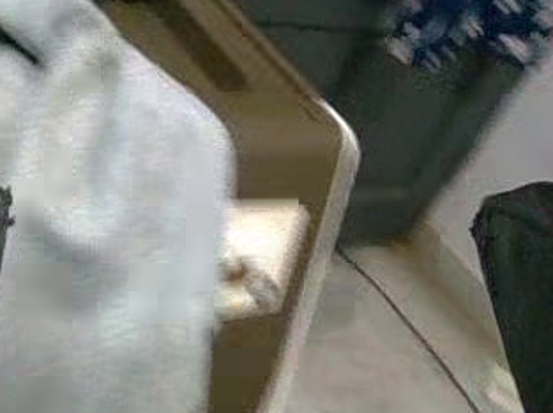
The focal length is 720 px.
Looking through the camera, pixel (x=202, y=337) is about 24.7 cm away.
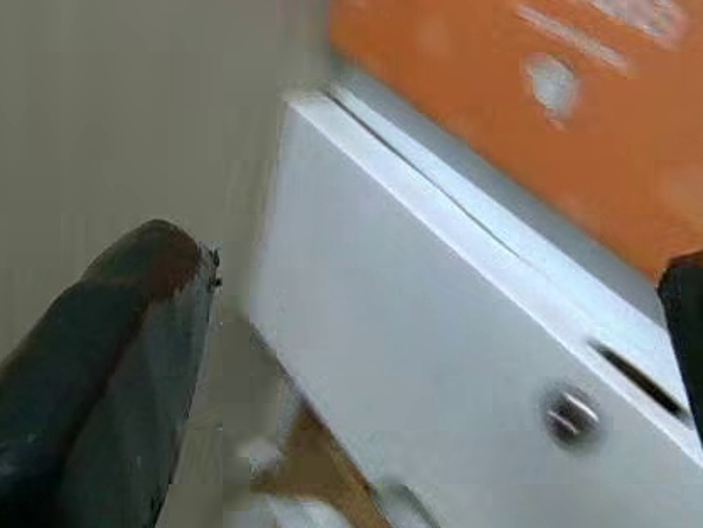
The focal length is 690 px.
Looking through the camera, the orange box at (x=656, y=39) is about 20.3 cm away.
